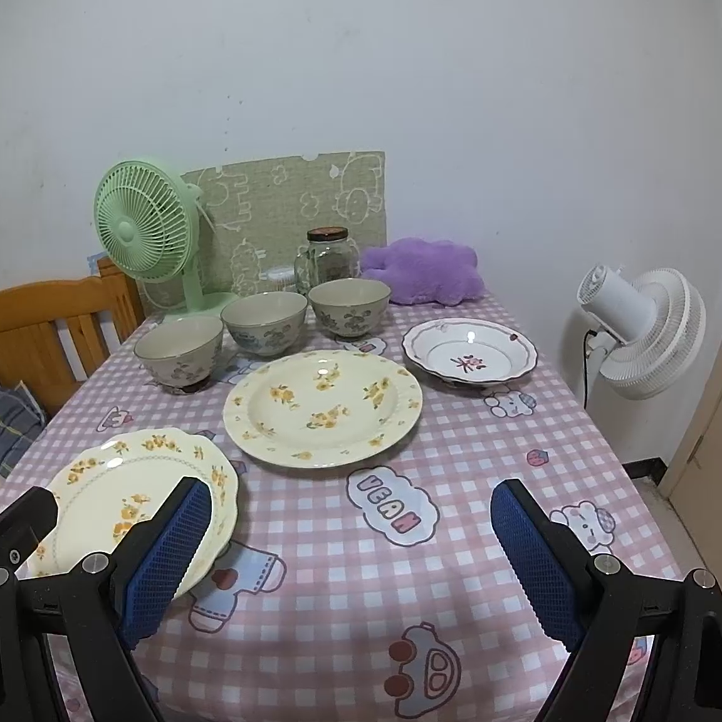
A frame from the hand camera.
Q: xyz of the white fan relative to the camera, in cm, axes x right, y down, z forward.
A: (56.2, -6.1, 56.8)
